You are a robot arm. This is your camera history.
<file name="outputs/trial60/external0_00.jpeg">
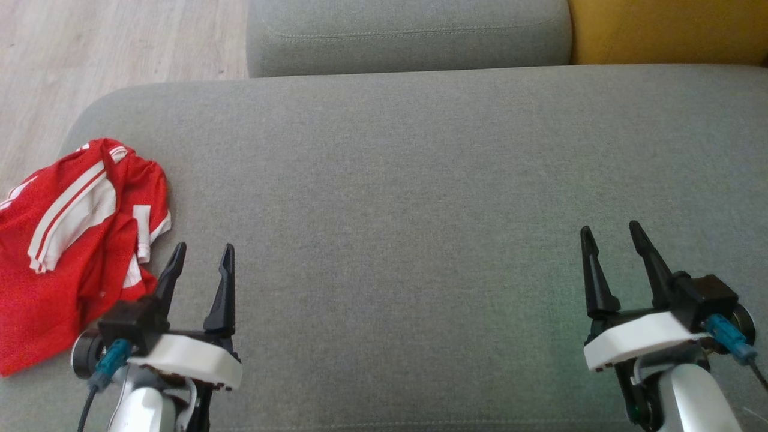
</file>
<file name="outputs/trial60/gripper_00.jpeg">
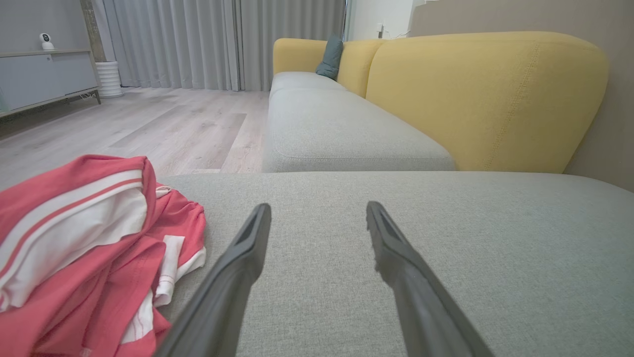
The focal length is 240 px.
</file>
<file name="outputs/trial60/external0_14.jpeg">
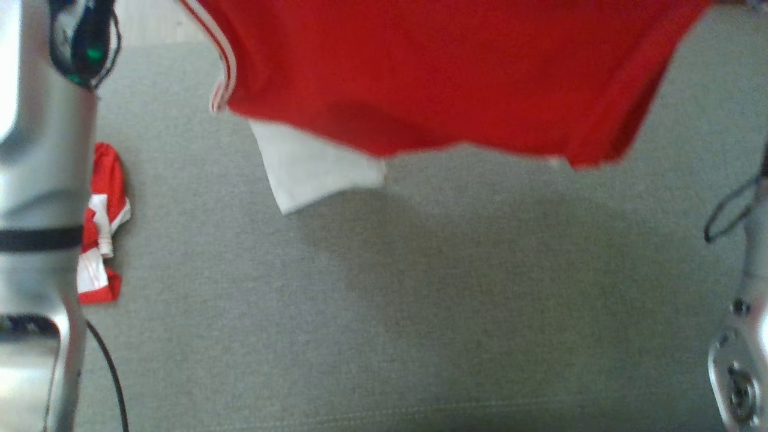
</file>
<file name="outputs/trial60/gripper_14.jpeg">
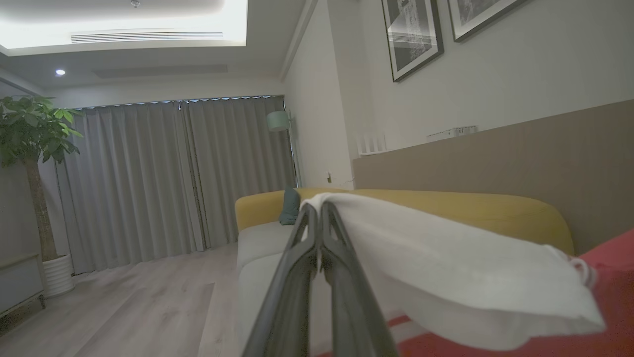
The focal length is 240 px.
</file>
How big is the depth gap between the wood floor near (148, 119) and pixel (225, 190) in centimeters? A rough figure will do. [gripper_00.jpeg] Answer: 159 cm
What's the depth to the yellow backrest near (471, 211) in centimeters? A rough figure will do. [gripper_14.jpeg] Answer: 65 cm
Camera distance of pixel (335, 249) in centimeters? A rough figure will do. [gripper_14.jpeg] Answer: 8 cm
